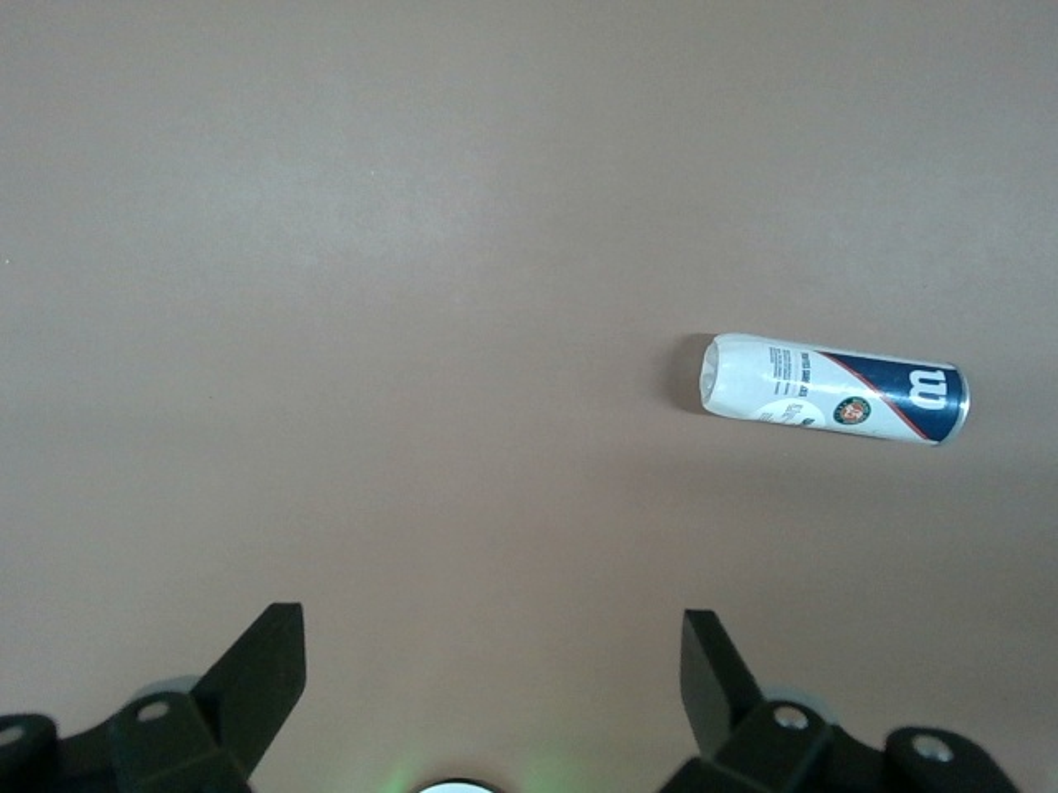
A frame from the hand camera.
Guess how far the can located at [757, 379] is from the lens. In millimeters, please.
About 537 millimeters.
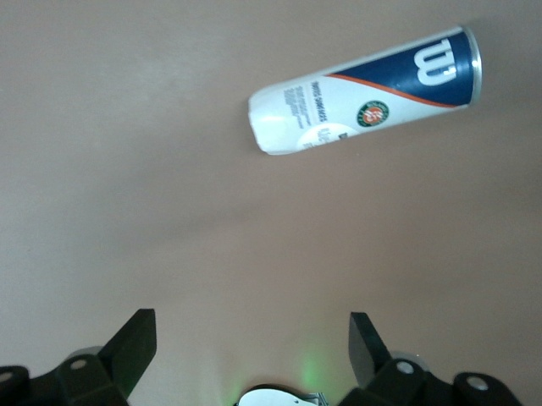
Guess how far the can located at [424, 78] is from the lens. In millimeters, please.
About 287 millimeters.
